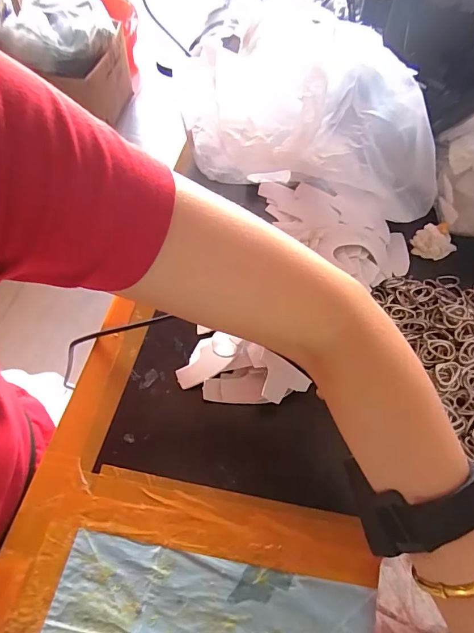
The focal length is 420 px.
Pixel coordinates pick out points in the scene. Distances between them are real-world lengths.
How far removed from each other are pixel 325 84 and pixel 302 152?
0.079 m

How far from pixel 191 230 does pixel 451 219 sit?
398mm

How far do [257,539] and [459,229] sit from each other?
0.412m

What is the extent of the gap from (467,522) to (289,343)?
13.8 centimetres

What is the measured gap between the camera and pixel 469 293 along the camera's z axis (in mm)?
472

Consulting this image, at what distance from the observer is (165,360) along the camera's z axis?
0.413 meters

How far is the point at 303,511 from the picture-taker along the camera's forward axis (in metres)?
0.347

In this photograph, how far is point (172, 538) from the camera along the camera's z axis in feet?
1.098

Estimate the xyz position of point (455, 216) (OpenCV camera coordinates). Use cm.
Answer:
(25.7, -11.4, 48.0)

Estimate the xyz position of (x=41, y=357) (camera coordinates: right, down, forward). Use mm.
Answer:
(-382, 85, 833)

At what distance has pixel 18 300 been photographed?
0.796 meters

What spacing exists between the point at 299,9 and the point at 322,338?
38.7cm

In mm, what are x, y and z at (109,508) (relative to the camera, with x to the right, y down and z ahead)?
(-104, 161, 344)

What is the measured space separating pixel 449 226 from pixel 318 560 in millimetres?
394

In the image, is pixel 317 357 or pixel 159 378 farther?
pixel 159 378

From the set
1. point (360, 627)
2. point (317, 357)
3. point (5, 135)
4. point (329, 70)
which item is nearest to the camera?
point (5, 135)

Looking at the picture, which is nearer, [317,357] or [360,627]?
[317,357]

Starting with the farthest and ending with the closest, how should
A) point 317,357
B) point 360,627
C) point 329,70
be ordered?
point 329,70
point 360,627
point 317,357

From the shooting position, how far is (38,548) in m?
0.327

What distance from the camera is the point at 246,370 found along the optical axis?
1.302ft

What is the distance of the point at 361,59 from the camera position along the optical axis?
450 millimetres

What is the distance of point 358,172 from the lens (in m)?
0.451

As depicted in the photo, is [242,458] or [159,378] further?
[242,458]
